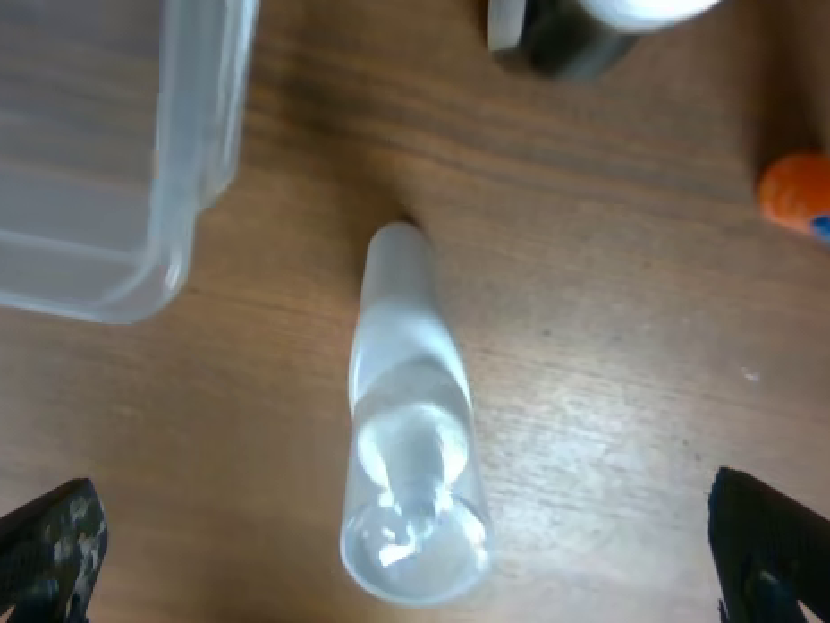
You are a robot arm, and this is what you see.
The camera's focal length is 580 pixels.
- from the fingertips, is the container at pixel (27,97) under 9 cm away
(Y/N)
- N.
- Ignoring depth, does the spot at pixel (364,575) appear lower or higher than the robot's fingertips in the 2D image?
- Lower.
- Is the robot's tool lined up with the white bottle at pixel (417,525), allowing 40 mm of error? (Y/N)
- Y.
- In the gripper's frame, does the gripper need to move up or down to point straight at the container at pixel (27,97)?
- Up.
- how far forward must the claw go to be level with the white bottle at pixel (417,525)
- 1.3 cm.
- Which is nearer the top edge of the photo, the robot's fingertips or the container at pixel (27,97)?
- The container at pixel (27,97).
